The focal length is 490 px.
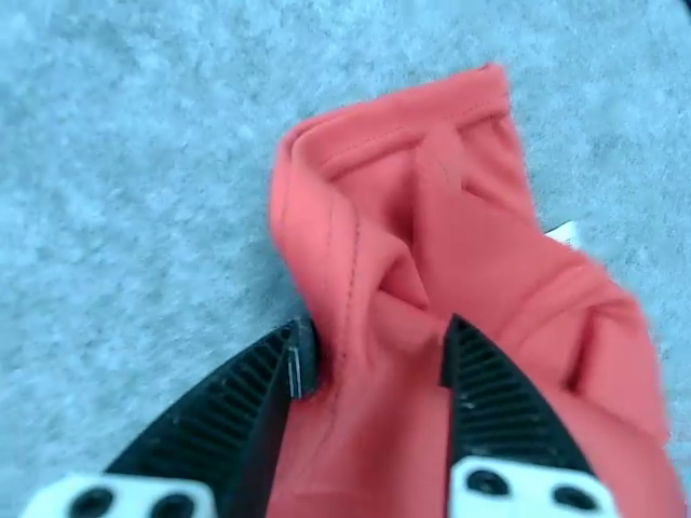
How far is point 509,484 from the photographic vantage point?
74mm

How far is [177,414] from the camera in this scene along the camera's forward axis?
0.09m

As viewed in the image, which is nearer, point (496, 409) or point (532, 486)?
point (532, 486)

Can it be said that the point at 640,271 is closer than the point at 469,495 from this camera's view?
No

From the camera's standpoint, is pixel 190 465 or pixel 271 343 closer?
pixel 190 465

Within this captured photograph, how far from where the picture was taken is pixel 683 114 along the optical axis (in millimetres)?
201

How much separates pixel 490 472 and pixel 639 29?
192mm

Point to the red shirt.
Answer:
[432,249]

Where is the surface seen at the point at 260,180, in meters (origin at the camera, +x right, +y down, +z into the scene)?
(-0.023, -0.022, 0.156)

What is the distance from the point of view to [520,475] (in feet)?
0.24

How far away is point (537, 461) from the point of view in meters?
0.08

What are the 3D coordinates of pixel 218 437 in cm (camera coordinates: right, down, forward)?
(-2.1, 3.4, 8.9)

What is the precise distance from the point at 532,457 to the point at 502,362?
28 mm

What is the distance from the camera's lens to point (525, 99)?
0.18 m

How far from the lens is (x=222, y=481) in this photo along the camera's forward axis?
0.08 meters

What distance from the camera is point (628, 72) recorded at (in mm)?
192
